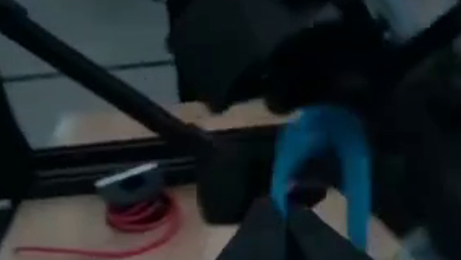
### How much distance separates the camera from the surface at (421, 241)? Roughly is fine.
19 cm.

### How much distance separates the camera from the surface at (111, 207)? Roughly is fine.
52 cm.

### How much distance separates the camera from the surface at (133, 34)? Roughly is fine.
299 cm.

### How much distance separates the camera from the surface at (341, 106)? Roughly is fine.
21 cm.

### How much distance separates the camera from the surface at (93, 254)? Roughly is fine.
49 cm.

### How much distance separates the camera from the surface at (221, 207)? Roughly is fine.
24 cm.

